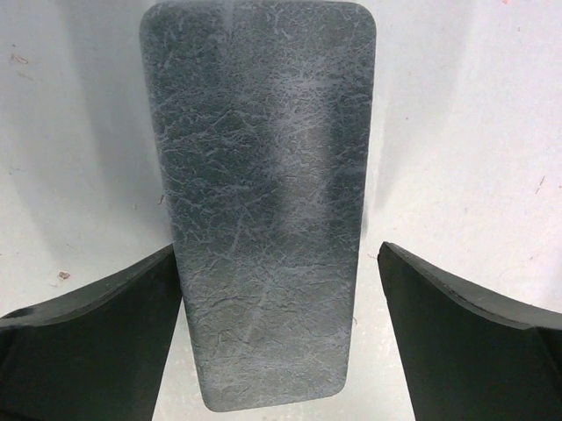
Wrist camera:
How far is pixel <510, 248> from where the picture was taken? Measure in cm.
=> 19.5 cm.
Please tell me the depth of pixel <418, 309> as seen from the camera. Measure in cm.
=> 11.0 cm.
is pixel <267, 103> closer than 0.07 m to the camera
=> No.
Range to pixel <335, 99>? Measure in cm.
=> 10.3 cm.
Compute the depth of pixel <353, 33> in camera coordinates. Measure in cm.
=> 9.7 cm.
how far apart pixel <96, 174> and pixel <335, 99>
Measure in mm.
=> 101 mm.
